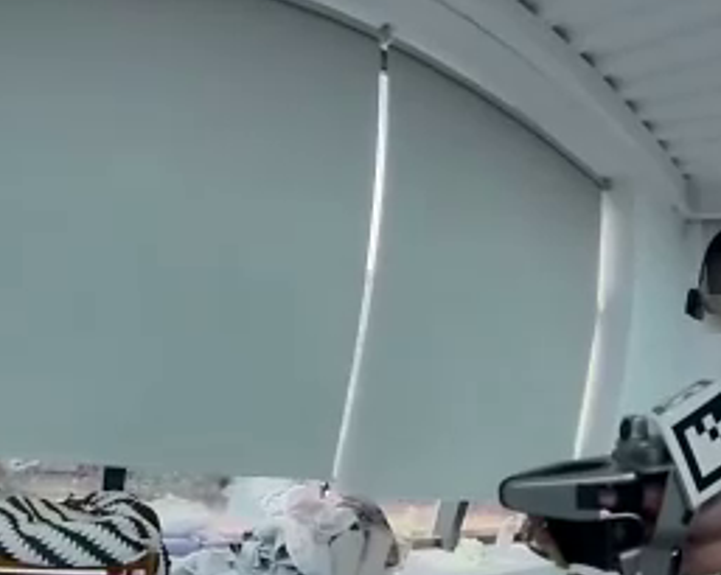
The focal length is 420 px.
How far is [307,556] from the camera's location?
123.5 cm

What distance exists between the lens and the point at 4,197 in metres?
0.944

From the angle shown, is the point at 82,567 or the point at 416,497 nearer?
the point at 82,567

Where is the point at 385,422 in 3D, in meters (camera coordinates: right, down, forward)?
(0.115, 0.500, 1.650)

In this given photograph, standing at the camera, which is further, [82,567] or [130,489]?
[130,489]

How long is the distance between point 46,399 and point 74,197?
0.610m

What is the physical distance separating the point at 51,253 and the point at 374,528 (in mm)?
1409

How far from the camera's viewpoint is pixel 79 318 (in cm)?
103.5

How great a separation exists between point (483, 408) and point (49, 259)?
1.829 m

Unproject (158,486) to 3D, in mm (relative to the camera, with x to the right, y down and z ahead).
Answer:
(-721, 739, 1351)

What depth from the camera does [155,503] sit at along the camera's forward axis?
4.304 ft

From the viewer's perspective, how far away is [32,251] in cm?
97.5

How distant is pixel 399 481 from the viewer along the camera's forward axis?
1.689 m

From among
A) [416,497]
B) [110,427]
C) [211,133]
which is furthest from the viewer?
[416,497]

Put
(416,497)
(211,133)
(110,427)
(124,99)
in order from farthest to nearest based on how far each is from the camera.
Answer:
(416,497), (211,133), (124,99), (110,427)

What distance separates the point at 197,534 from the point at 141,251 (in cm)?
97.0

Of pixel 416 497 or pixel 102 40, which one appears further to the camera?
pixel 416 497

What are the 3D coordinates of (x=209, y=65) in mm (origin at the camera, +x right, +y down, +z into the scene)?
(-425, -747, 1351)

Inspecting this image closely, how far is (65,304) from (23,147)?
492 mm

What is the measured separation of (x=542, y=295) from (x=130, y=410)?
197.0 cm

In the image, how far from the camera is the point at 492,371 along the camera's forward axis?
6.607 ft

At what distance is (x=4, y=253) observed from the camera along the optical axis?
0.926 meters

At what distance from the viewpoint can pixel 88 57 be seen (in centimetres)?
112.8
